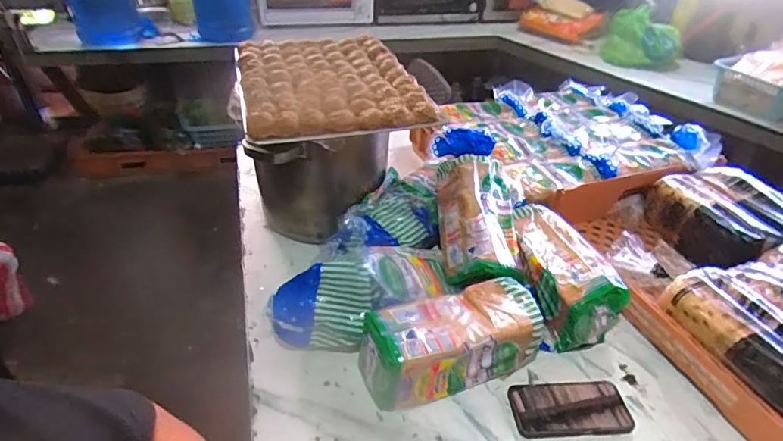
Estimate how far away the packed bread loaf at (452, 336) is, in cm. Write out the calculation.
Opposite edges: (359, 369), (544, 319)
Actual span ≈ 29.4 cm
Span in pixels = sqrt((544 - 359)^2 + (369 - 319)^2) = 192 px
Focal length ≈ 460 px
Depth = focal length * actual span / span in pixels = 460 * 29.4 / 192 = 70.4 cm
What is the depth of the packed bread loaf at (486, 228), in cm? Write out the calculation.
Opposite edges: (475, 155), (483, 280)
Actual span ≈ 23.3 cm
Span in pixels = sqrt((483 - 475)^2 + (280 - 155)^2) = 125 px
Depth = focal length * actual span / span in pixels = 460 * 23.3 / 125 = 85.7 cm
